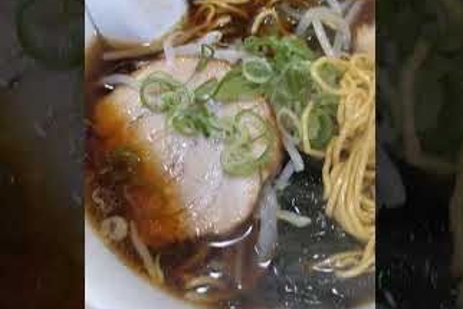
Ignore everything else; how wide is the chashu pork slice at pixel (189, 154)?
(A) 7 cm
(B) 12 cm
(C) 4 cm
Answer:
A
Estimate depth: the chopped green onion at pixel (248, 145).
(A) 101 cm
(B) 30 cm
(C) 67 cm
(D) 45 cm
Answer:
D
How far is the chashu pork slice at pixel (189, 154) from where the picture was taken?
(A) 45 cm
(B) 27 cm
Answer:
A
